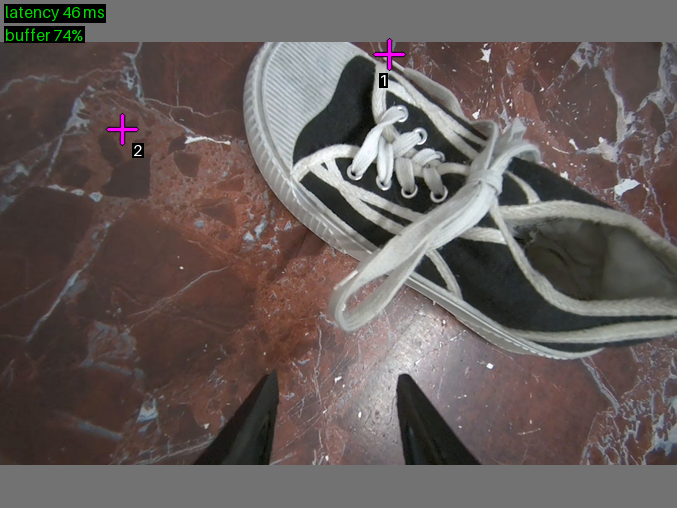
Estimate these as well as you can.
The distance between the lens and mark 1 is 18 cm.
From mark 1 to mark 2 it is 19 cm.
